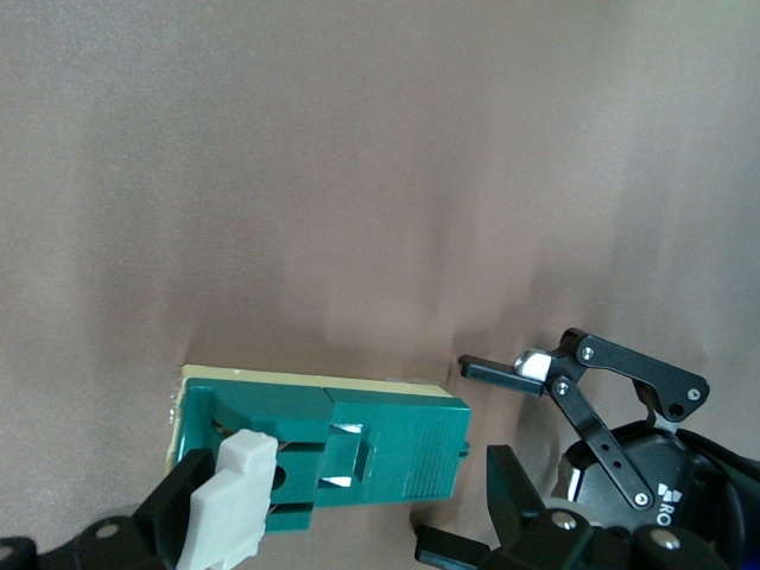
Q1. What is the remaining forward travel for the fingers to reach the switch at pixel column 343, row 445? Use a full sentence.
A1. In the gripper's forward direction, the gap from the tips to the switch at pixel column 343, row 445 measures 0.010 m.

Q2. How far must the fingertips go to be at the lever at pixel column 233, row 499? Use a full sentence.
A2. Right now, the lever at pixel column 233, row 499 is 0.048 m from the gripper tips.

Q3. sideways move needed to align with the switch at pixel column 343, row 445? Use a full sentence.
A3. The lateral move that lines the hand up with the switch at pixel column 343, row 445 is 0.004 m to the left.

